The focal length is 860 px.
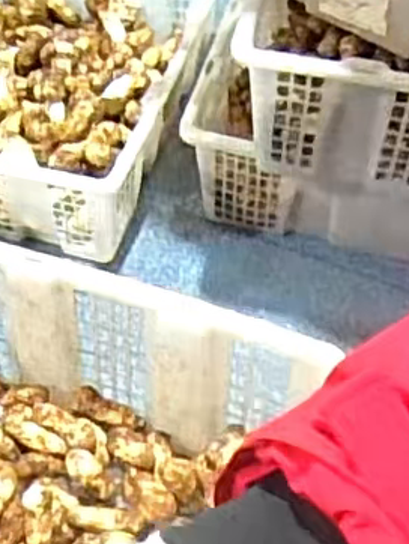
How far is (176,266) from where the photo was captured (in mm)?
999

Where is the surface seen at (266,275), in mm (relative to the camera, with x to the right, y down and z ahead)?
(71, 4, 985)

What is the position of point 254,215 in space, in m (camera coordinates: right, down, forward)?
(0.059, -0.066, 1.010)

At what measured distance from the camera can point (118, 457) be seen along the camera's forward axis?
0.639 m

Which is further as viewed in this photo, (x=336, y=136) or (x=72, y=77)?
(x=72, y=77)

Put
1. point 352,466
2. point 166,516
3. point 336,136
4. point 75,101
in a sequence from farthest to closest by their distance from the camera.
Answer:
point 75,101
point 336,136
point 166,516
point 352,466

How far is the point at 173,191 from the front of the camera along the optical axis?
3.483 feet

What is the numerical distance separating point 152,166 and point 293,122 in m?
0.303

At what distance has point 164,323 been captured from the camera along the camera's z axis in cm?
57.5

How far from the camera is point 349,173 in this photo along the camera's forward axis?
0.849 metres

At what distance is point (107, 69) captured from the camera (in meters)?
1.105

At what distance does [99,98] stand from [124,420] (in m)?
0.556

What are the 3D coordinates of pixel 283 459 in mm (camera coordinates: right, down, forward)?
(28, 68, 309)

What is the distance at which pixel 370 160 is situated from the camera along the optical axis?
819 millimetres

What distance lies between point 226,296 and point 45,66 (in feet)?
1.249

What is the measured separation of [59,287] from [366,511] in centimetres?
35.1

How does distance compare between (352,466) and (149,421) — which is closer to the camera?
(352,466)

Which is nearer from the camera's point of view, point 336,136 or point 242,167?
point 336,136

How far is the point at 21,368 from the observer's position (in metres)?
0.683

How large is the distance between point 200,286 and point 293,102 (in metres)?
0.268

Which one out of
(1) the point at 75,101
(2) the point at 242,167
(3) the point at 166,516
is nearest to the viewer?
(3) the point at 166,516

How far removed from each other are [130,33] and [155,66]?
0.234 feet

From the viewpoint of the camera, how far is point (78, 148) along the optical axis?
3.373ft
